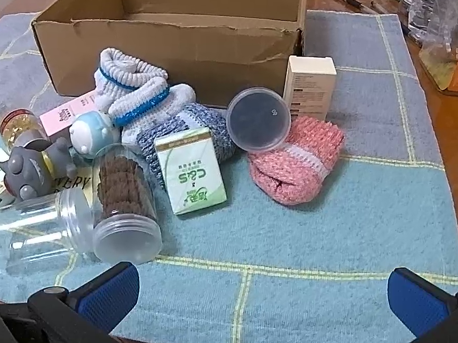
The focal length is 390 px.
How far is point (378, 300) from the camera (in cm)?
27.7
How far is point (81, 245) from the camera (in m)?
0.272
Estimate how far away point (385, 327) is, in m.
0.263
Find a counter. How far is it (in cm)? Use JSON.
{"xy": [449, 114], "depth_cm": 42.6}
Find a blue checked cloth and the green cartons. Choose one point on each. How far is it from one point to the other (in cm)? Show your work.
Blue checked cloth: at (330, 238), depth ~ 31.3 cm
Green cartons: at (195, 171), depth ~ 31.0 cm
Gap in the image plane ~ 12.3 cm
Depth gap = 31.3 - 31.0 = 0.3 cm
Straight-line distance = sqrt(gap in the image plane**2 + depth gap**2) = sqrt(12.3**2 + 0.3**2) = 12.3 cm
